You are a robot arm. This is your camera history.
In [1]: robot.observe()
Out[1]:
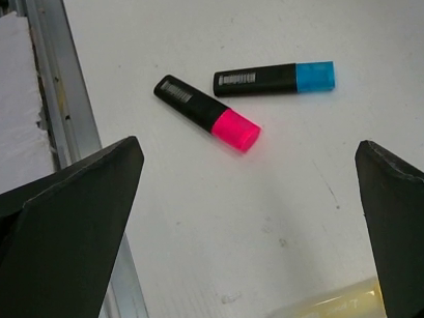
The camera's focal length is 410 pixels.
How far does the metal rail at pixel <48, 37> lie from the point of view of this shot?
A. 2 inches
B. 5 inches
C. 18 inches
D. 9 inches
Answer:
C
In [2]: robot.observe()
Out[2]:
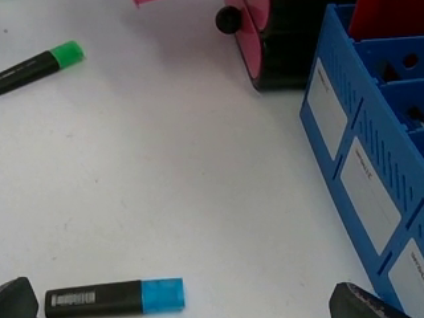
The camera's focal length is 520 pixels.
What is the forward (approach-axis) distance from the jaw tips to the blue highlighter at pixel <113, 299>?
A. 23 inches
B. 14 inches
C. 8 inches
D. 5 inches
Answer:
D
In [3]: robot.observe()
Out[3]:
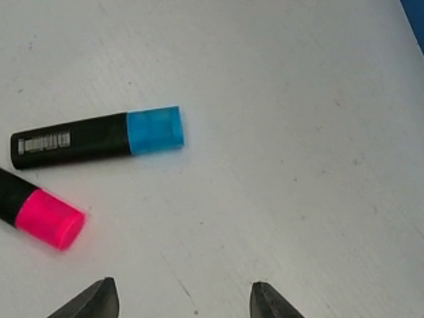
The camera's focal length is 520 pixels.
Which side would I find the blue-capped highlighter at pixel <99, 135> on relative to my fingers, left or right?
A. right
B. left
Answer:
B
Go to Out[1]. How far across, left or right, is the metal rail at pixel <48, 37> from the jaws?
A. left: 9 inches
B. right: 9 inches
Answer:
A
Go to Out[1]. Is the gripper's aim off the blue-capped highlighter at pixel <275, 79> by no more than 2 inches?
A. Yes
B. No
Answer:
B
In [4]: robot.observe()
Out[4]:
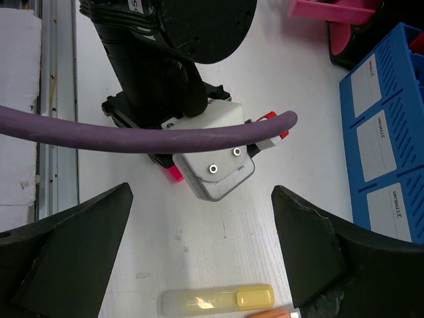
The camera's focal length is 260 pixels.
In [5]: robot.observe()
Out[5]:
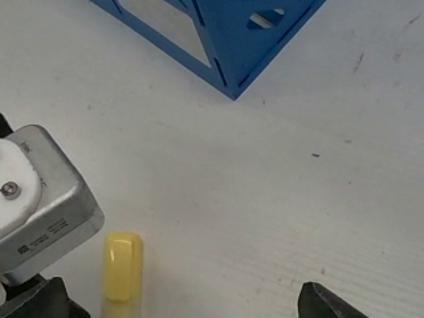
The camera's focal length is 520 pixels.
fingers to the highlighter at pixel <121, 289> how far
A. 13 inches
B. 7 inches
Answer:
B
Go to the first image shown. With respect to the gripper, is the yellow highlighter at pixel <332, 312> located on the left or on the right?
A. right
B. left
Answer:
A
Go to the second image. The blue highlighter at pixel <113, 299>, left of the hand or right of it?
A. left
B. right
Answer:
A
